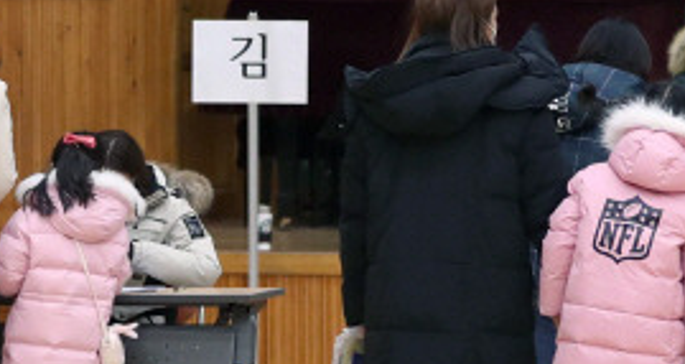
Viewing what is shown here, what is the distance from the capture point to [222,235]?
83.6 ft

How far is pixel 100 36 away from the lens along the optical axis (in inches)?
917

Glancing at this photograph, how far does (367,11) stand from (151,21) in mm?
2841

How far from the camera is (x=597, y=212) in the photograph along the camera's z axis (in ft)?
42.7

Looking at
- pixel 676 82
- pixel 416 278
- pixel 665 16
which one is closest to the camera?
pixel 416 278

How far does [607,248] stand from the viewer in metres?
12.9

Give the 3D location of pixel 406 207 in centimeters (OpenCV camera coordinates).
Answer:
(13, 5, 1180)

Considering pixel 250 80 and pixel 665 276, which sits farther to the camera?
pixel 250 80

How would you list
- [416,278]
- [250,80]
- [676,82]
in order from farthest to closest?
[250,80] → [676,82] → [416,278]

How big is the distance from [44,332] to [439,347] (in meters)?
3.50

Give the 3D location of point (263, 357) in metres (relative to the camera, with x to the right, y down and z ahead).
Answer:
(-0.32, 0.71, 22.99)

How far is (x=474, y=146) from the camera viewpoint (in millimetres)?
11791

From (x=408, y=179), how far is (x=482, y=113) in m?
0.21

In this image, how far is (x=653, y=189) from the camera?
42.9 feet

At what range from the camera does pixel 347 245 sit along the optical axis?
11978 mm

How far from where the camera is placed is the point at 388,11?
2609 centimetres

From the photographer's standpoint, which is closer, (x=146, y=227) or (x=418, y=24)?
(x=418, y=24)

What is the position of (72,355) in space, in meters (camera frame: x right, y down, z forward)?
(-0.72, 0.46, 15.08)

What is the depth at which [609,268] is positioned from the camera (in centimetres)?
1292

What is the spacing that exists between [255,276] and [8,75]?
293cm

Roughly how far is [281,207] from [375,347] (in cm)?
1504

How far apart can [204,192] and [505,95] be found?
17.9 feet
